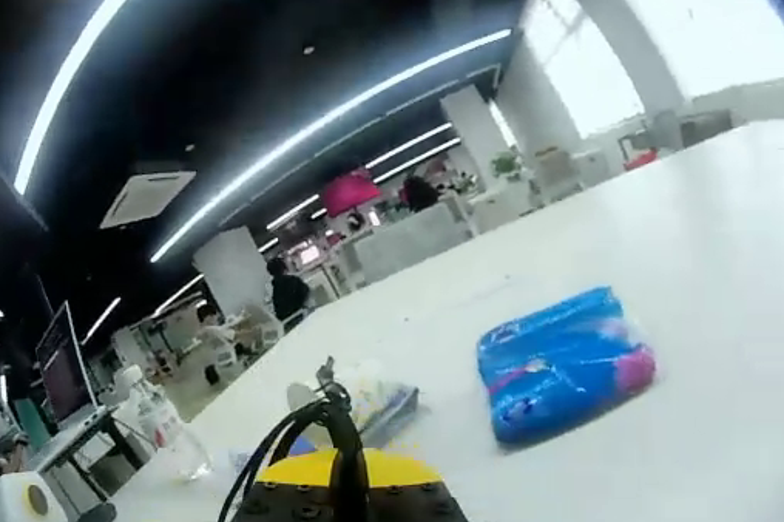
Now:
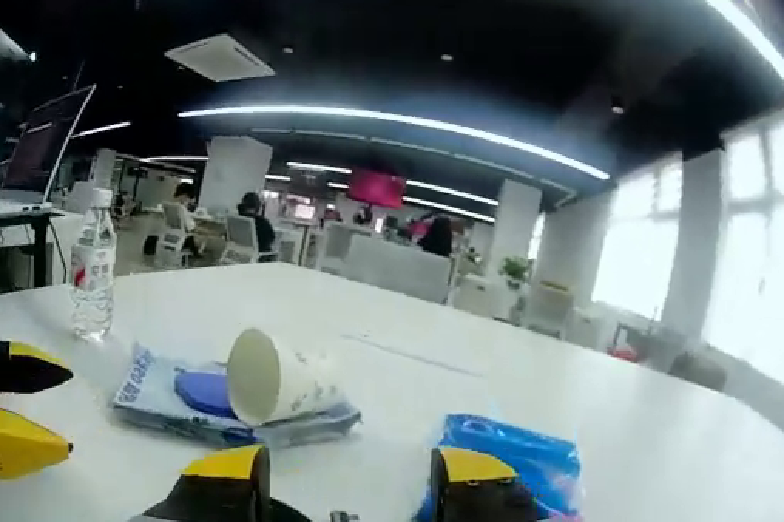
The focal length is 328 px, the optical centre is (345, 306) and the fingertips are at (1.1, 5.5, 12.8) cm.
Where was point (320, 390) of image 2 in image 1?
[367, 393]
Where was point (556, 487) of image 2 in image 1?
[607, 335]
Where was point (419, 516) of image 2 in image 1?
[503, 438]
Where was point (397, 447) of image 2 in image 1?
[467, 391]
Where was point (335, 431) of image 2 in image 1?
[408, 413]
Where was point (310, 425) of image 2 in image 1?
[386, 421]
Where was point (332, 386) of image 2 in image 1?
[378, 384]
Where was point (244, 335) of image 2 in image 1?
[290, 393]
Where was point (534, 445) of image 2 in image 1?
[566, 314]
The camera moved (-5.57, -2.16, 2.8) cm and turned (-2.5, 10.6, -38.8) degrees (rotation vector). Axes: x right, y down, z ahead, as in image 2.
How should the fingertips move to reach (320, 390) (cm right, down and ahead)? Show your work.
Same point in image 1: (367, 393)
Lens distortion: small
Corrected for the turn = (367, 393) rotated by (2.5, -10.6, 38.8) degrees = (255, 355)
Parallax in x = 255 - 320 = -65 px
Pixels from centre = 255 - 345 = -90 px
Depth = (focal length * move right - pixels from centre * move ahead) / parallax = (328 * (-5.57) - (-90) * 2.8) / (-65) = (-1826.96 - (-252)) / (-65) = -1574.96 / (-65) = 24.2 cm
Right of the camera = (x - centre x) * depth / focal length = (320 - 345) * 24.2 / 328 = -1.8 cm
Down from the camera = (y - centre y) * depth / focal length = (390 - 306) * 24.2 / 328 = 6.2 cm
From the fingertips = (right, down, depth) - fingertips = (-1.8, 6.2, 24.2) - (1.1, 5.5, 12.8) = (-2.9, 0.7, 11.4) cm
Between the fingers? no
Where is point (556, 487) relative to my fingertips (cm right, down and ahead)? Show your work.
Same point in image 1: (607, 335)
Lens distortion: too large to triangulate
Depth by eye: about 18.3 cm
Right of the camera: about 16.0 cm
Down from the camera: about 13.7 cm
From the fingertips = (right, down, depth) - fingertips = (16.0, 13.7, 18.3) - (1.1, 5.5, 12.8) = (14.9, 8.2, 5.5) cm
Between the fingers? no
